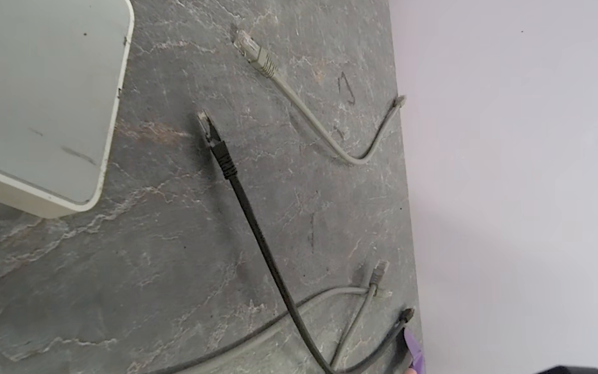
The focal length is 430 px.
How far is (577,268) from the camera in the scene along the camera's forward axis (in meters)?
0.660

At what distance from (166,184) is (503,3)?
0.697 metres

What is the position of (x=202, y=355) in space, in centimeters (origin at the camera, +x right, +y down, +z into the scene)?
(-5.6, 9.2, 24.4)

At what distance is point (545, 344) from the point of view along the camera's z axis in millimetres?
668

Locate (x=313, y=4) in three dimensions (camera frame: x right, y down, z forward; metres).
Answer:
(0.014, -0.173, 0.467)

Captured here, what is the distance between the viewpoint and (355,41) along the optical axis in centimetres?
57.3

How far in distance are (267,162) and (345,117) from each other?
0.189 m

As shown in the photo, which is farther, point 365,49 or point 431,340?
point 431,340

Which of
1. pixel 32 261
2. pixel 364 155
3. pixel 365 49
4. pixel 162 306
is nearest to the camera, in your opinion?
pixel 32 261

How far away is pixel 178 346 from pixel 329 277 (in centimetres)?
20.0

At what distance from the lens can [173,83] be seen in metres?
0.261

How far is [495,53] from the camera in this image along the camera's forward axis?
2.425 feet

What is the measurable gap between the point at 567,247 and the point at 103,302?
686 millimetres

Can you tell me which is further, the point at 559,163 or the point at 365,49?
the point at 559,163

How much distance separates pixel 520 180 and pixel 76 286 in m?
0.687

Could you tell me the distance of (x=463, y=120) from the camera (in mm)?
750

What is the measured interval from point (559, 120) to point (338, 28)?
39.5 cm

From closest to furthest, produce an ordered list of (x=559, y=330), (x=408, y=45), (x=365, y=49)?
(x=365, y=49), (x=559, y=330), (x=408, y=45)

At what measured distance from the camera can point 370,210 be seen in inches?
20.90

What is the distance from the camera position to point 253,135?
0.329 metres

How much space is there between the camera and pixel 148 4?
25.4 cm

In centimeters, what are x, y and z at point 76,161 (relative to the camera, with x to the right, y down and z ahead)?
(-8.9, -0.9, 17.1)

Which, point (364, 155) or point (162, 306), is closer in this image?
point (162, 306)
